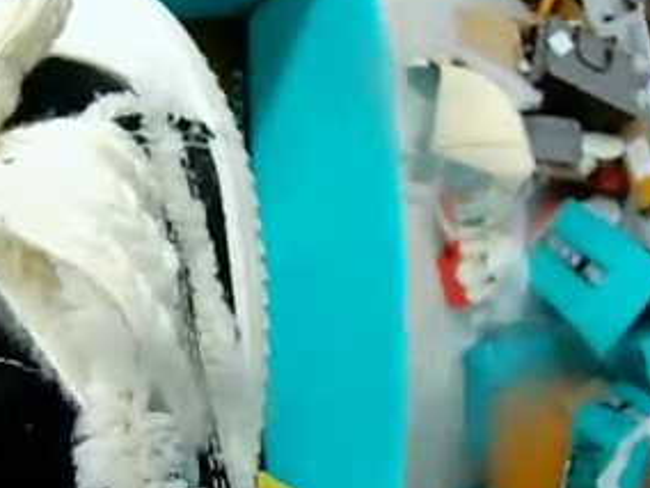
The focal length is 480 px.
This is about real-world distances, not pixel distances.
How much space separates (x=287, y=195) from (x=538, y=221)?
1282 millimetres

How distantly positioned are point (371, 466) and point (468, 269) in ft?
3.690

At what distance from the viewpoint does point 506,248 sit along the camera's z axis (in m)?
1.297

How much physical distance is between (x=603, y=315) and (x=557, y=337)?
0.277 meters

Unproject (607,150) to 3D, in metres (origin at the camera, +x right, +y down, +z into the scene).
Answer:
(0.915, -0.323, 1.354)

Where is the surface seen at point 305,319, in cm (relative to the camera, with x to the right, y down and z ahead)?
(-1.0, 4.0, 25.7)

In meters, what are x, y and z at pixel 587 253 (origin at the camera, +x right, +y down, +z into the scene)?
(0.695, 0.003, 1.151)

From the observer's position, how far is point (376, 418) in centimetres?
21.1

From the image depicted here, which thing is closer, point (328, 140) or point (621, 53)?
point (328, 140)

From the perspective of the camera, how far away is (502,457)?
1.187 metres

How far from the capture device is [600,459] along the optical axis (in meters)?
0.864

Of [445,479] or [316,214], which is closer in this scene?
[316,214]

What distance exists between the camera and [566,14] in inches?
63.76

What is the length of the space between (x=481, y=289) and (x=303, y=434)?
1112 mm

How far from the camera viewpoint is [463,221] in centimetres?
128.1

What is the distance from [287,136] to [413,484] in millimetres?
1339

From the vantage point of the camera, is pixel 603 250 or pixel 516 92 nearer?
pixel 603 250

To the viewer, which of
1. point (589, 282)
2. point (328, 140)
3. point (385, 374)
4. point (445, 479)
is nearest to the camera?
point (385, 374)

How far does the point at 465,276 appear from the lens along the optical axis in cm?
127.5

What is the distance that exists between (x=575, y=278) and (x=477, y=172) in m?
0.371

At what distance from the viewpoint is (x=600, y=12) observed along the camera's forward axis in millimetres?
1620

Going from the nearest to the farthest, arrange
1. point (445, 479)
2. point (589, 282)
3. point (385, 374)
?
point (385, 374), point (589, 282), point (445, 479)

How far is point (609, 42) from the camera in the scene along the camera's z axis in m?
1.253
